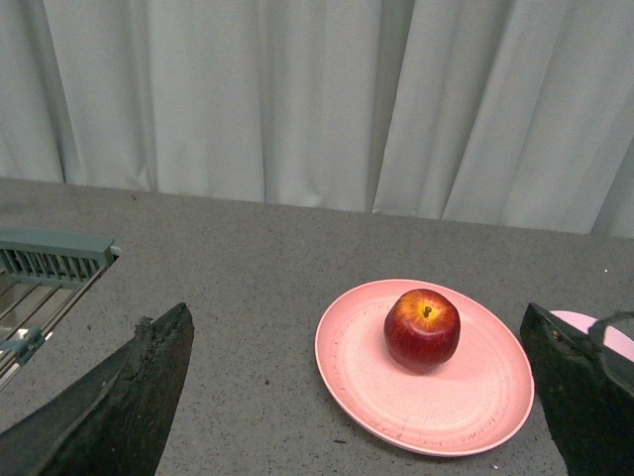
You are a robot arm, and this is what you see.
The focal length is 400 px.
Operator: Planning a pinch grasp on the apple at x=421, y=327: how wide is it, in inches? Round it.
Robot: The true width of the apple at x=421, y=327 is 3 in.
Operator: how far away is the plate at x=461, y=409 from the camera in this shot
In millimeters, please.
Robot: The distance between the lens and the plate at x=461, y=409 is 395 mm.
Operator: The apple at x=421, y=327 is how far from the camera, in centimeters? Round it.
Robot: The distance from the camera to the apple at x=421, y=327 is 39 cm.
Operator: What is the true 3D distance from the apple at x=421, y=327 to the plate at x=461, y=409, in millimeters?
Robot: The distance from the apple at x=421, y=327 to the plate at x=461, y=409 is 93 mm.
